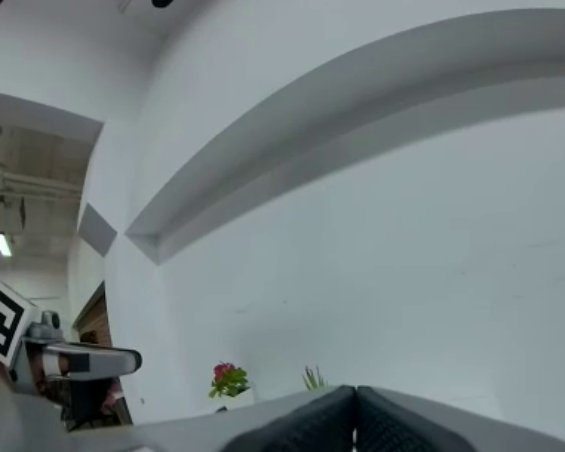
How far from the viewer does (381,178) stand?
477 millimetres

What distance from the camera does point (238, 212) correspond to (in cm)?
76.5

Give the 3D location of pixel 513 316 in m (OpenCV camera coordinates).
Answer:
(0.419, 0.153, 0.243)

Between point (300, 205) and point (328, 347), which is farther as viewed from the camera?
point (300, 205)

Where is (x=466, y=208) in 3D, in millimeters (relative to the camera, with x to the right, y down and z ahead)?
(353, -53, 348)

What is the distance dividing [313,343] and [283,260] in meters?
0.233

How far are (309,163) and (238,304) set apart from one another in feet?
1.548

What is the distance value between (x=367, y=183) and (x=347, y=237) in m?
0.137

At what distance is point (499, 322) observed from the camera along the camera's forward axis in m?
0.259

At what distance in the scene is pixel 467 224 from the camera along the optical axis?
1.114ft

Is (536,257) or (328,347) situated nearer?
(536,257)

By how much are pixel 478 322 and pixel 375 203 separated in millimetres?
337

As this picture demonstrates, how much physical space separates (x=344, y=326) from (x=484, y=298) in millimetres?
312

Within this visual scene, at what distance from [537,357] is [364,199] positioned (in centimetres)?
51.2

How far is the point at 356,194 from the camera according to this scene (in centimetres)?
50.9

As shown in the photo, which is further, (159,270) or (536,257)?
(159,270)

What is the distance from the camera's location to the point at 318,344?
19.58 inches

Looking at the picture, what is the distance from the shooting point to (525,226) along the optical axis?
264 mm

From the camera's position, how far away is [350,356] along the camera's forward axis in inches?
17.26

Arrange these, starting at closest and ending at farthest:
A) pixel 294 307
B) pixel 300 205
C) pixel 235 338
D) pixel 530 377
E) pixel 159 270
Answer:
1. pixel 530 377
2. pixel 294 307
3. pixel 300 205
4. pixel 235 338
5. pixel 159 270

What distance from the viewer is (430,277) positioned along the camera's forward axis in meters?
0.365

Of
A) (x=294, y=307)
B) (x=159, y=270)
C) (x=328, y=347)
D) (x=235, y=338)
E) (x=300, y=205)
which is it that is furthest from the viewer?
(x=159, y=270)

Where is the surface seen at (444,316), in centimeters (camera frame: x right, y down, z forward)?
(30.9, 17.0, 33.1)
